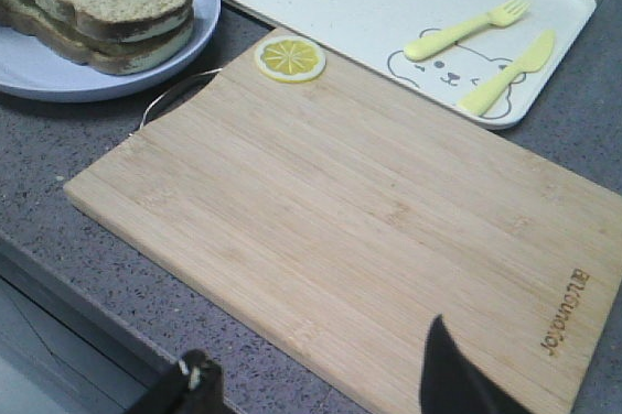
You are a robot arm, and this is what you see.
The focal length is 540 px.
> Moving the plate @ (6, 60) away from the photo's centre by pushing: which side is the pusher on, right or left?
Right.
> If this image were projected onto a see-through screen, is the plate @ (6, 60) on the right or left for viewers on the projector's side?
Left.
